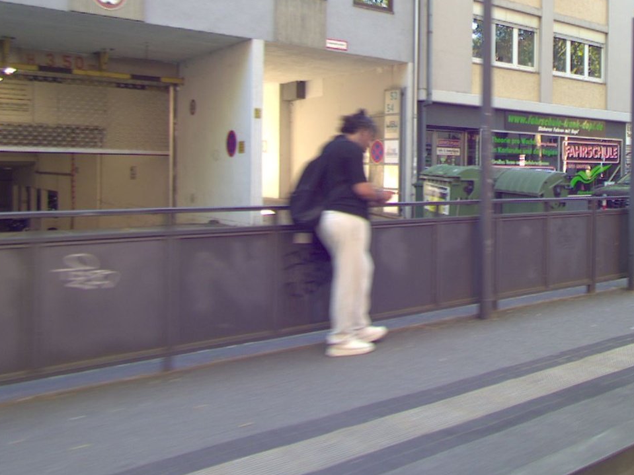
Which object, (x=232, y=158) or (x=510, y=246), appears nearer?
(x=510, y=246)

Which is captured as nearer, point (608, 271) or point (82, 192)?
point (608, 271)

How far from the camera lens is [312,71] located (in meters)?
18.8

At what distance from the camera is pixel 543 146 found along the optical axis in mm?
23149

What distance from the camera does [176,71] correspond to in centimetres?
1785

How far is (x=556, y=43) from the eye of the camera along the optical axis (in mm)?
22893

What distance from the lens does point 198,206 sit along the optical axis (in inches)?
166

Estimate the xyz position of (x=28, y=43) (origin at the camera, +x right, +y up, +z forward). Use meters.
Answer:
(-6.56, 4.33, 16.12)

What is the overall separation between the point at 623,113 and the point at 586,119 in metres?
1.78

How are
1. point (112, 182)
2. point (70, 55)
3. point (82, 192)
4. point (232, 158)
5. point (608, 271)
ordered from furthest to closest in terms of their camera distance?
1. point (82, 192)
2. point (112, 182)
3. point (70, 55)
4. point (232, 158)
5. point (608, 271)

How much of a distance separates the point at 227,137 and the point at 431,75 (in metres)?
5.23

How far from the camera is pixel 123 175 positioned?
22388mm

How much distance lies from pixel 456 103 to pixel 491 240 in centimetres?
1227

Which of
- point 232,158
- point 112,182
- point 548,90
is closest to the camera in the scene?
point 232,158

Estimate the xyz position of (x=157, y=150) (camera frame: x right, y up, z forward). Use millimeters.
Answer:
(-4103, 2218, 17945)

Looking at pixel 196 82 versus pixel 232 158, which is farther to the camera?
pixel 196 82

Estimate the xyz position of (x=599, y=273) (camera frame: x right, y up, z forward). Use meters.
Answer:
(2.87, -0.37, 6.41)

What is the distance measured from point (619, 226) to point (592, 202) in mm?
535

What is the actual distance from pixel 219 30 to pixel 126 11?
183cm

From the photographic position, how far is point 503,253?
568 cm

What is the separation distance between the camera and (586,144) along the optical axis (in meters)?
20.1

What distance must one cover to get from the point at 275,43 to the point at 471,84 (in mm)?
5657

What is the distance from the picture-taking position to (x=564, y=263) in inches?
241
